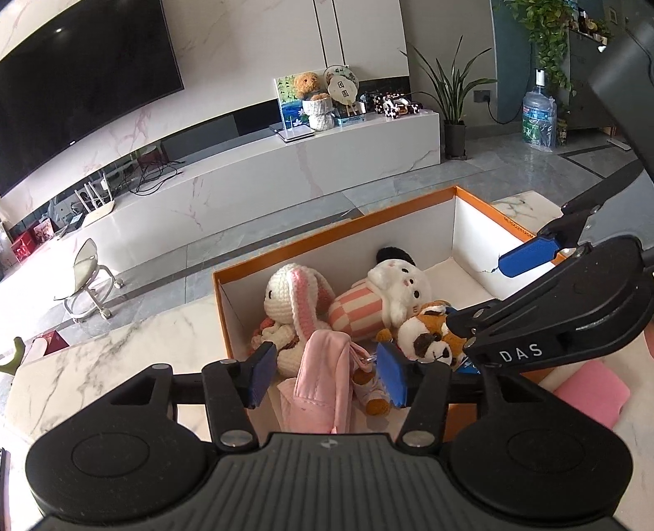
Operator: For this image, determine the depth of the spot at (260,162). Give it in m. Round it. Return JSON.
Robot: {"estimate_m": 1.3}
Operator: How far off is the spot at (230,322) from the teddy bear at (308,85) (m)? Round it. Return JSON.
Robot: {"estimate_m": 1.3}
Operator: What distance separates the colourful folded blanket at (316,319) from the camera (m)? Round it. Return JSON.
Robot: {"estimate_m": null}
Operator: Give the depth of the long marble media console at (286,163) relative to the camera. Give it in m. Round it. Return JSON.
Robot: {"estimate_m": 1.3}
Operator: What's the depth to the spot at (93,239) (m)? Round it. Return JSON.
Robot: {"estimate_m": 1.2}
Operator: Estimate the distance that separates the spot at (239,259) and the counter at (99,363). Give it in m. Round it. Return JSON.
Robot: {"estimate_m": 0.9}
